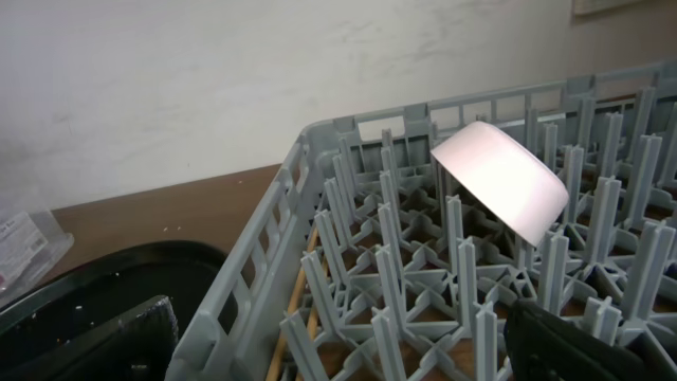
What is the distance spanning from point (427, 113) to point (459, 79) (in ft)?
0.552

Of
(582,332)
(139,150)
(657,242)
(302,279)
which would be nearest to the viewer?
(582,332)

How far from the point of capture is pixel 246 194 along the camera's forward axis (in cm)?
58.1

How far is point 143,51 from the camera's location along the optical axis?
0.573 m

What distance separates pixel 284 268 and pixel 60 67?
58.3 centimetres

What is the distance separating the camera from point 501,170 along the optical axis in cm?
25.6

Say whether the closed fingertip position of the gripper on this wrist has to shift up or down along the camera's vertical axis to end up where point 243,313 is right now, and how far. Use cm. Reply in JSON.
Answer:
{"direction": "down", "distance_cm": 5.6}

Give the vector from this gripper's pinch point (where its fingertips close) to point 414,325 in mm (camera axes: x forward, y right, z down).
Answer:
(171, 61, 71)

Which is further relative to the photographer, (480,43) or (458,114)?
(480,43)

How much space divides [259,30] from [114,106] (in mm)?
307

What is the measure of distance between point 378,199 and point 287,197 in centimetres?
12.8

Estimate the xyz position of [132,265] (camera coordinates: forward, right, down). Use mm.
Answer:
(450, -267, 100)

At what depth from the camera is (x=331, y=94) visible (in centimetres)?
59.5

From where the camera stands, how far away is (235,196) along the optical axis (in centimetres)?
58.4

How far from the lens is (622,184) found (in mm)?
362

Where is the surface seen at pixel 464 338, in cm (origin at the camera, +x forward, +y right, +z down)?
(25.8, 9.8, 11.2)

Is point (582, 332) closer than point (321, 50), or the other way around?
point (582, 332)

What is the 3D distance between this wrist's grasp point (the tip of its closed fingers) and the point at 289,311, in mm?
231

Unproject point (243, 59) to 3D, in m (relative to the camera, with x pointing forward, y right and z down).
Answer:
(0.573, -0.153, -0.217)

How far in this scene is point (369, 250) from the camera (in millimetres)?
346

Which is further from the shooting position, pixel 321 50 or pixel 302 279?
pixel 321 50

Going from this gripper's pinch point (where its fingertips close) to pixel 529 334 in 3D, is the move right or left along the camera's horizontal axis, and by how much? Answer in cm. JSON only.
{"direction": "right", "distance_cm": 4.8}

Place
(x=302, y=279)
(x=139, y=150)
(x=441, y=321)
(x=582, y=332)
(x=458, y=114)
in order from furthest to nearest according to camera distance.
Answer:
(x=139, y=150) > (x=458, y=114) > (x=302, y=279) > (x=441, y=321) > (x=582, y=332)

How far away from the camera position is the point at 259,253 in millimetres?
284

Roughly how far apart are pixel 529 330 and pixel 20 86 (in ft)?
2.740

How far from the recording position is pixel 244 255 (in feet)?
0.857

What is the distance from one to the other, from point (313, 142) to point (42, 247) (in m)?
0.437
